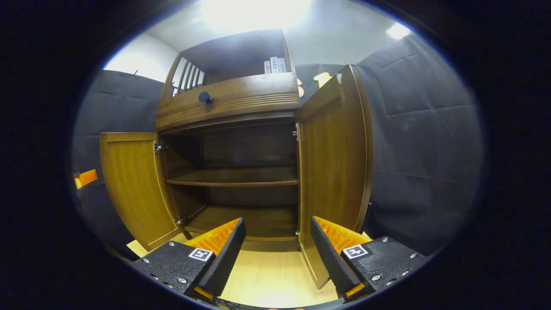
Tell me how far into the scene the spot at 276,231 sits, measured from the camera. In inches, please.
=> Around 19.1 inches
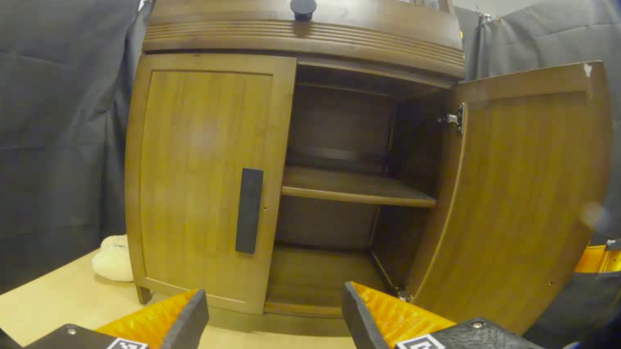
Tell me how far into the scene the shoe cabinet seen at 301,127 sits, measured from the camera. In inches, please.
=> Around 31.2 inches
